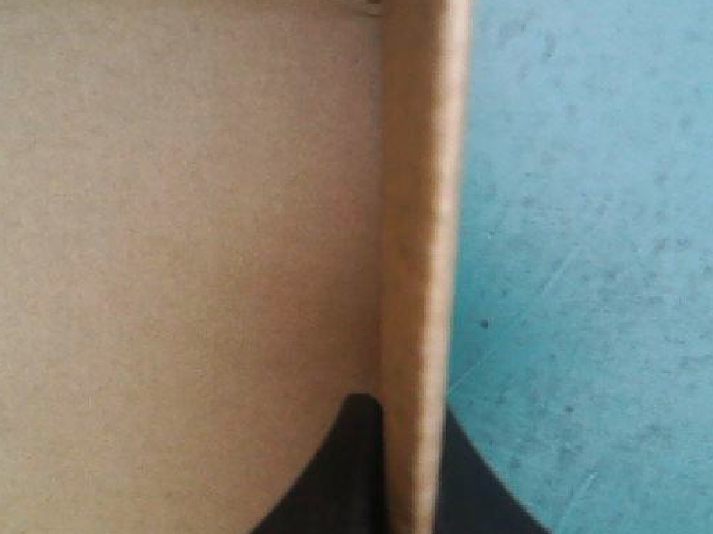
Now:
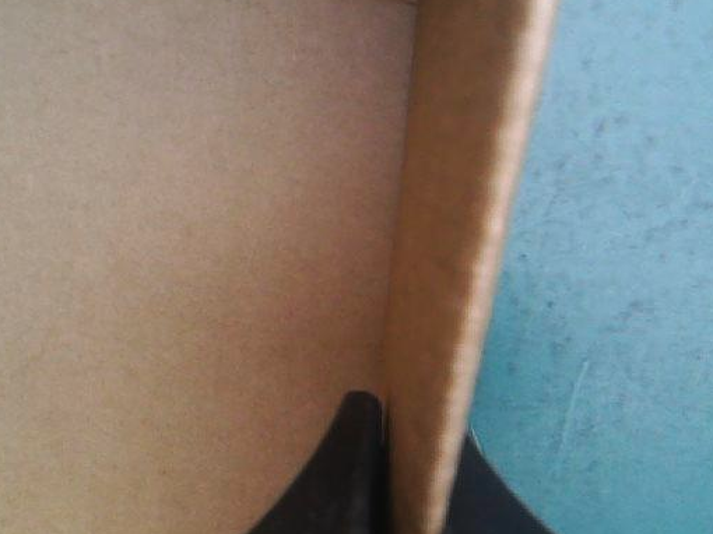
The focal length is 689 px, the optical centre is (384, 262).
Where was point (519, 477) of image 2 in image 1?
out of view
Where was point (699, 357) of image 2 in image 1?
[702, 496]
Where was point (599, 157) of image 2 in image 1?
[643, 274]
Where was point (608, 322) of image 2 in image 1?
[618, 443]
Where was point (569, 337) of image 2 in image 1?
[574, 451]
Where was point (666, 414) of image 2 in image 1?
out of view
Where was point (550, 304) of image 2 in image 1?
[561, 413]
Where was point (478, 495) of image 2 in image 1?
on the gripper
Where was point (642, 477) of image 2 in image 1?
out of view
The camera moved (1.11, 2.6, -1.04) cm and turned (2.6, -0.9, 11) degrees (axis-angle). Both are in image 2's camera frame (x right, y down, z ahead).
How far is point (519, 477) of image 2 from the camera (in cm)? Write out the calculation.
In image 1: out of view, so can't triangulate
Depth ≈ 18.9 cm
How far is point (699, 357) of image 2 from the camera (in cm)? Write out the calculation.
In image 1: (702, 496)
Lens distortion: small
With the camera's turn undone = (702, 496) rotated by (-2.6, 0.9, -11) degrees = (763, 465)
Disparity in y = 465 - 357 = 108 px
Pixels from centre = 465 - 262 = 203 px
Depth = (focal length × move down - pixels from centre × move ahead) / disparity = (689 × 2.6 - 203 × (-1.04)) / 108 = (1791.4 - (-211.12)) / 108 = 2002.52 / 108 = 18.5 cm
